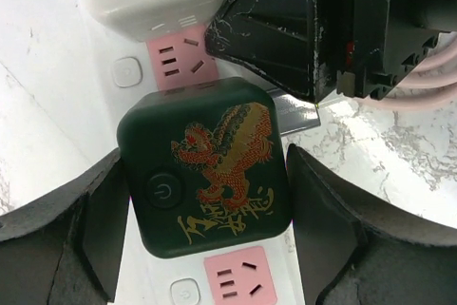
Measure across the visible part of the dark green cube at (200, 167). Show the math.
Real span ≈ 5.3 cm
Endpoints: (129, 182), (282, 151)
Span in pixels = √((282 - 129)² + (182 - 151)²) = 156 px
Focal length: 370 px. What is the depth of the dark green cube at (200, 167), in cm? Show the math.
Depth = focal length × real span / span in pixels = 370 × 5.3 / 156 = 12.6 cm
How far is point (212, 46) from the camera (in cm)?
18.9
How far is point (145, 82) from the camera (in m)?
0.24
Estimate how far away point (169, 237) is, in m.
0.13
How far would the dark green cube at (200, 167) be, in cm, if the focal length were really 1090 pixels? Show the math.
Depth = focal length × real span / span in pixels = 1090 × 5.3 / 156 = 37.0 cm
